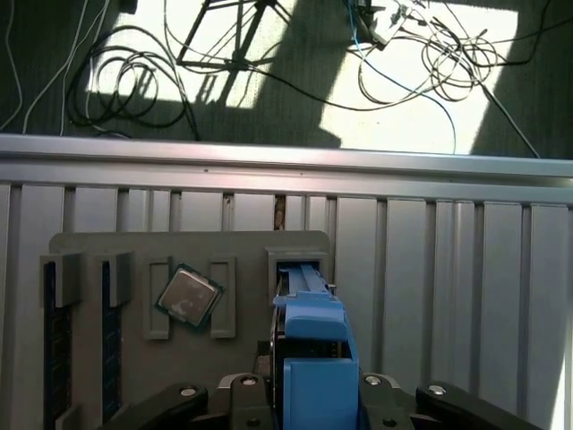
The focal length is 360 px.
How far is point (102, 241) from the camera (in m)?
0.259
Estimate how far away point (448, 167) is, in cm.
28.1
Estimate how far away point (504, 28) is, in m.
1.167
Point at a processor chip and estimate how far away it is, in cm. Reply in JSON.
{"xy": [190, 296], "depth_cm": 24.9}
